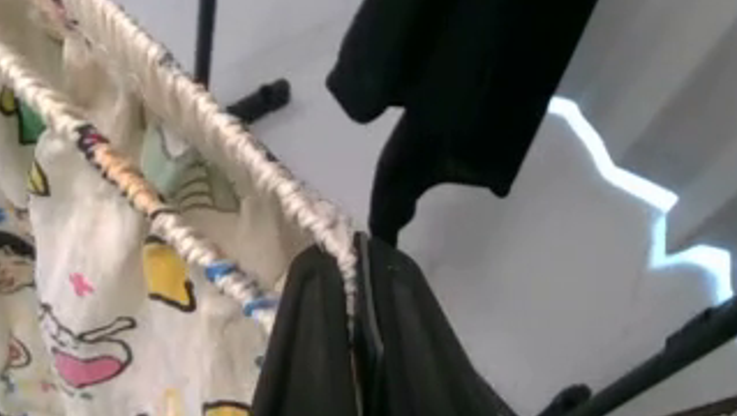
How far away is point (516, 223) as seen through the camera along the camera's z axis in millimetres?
1336

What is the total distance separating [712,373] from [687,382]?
0.052 meters

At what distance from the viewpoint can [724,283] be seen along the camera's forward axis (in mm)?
1372

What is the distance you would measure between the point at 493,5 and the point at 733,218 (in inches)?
37.57

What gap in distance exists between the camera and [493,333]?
47.57 inches

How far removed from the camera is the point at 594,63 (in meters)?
1.518

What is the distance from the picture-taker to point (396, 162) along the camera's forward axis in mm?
808

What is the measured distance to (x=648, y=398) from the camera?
121.1cm

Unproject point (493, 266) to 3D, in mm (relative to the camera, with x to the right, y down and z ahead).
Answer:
(204, 99, 1278)

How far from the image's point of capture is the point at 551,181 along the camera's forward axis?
1.402m

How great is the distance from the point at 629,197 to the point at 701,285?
7.74 inches

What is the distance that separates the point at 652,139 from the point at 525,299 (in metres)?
0.443

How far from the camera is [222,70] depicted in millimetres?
1370

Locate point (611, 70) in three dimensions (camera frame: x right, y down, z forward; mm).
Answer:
(454, -257, 1509)

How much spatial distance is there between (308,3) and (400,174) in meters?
0.791

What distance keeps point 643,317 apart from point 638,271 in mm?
88

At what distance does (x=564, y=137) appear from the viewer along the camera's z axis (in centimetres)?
146.5

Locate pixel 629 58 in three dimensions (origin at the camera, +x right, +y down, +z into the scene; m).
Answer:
(0.477, -0.272, 1.478)
